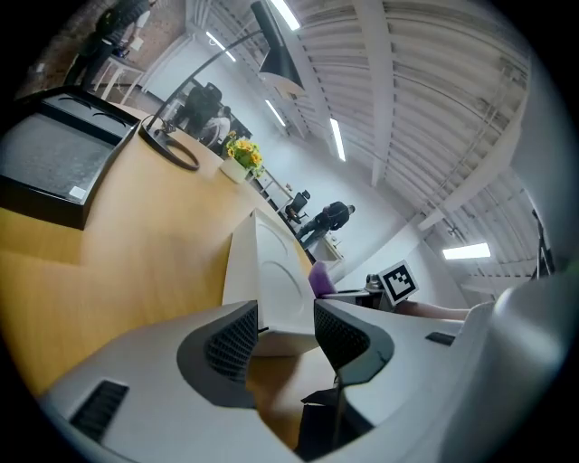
camera range gap the point at (234,142) over the point at (235,268) (feet) ... 1.1
camera-to-point at (368,248) distance (feet) ... 10.4
the point at (377,268) distance from viewpoint (feet) ... 9.4
